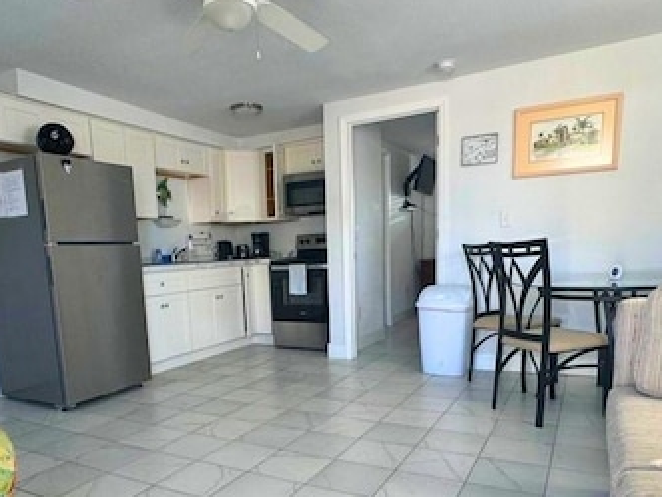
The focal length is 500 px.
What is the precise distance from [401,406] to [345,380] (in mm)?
750

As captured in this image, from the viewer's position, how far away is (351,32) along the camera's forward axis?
3.16 meters

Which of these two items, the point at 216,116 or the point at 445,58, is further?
the point at 216,116

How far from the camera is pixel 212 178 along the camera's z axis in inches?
209

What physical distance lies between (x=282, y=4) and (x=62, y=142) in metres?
1.80

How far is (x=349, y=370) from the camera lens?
4.04 m

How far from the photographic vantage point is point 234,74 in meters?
3.70

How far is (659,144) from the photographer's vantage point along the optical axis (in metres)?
3.57

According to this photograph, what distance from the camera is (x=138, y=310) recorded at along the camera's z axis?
3.61m

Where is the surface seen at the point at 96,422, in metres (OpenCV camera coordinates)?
(-1.46, 1.08, 2.80)

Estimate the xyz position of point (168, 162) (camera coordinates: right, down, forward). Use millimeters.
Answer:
(-1534, -746, 4696)

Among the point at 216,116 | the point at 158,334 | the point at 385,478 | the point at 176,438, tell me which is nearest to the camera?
the point at 385,478

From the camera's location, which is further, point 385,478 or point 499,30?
point 499,30

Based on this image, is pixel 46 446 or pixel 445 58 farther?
pixel 445 58

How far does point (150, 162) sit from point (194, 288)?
1.16 meters

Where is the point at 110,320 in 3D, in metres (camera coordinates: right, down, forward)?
(-1.57, 0.52, 3.34)

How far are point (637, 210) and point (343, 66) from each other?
2163 millimetres

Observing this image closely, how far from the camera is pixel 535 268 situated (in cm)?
296

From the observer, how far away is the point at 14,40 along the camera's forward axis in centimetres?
293

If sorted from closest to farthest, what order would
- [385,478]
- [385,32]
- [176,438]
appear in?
[385,478]
[176,438]
[385,32]

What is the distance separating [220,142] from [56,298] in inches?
112

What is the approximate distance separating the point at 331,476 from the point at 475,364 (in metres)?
2.17

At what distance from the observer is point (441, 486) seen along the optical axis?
199 centimetres
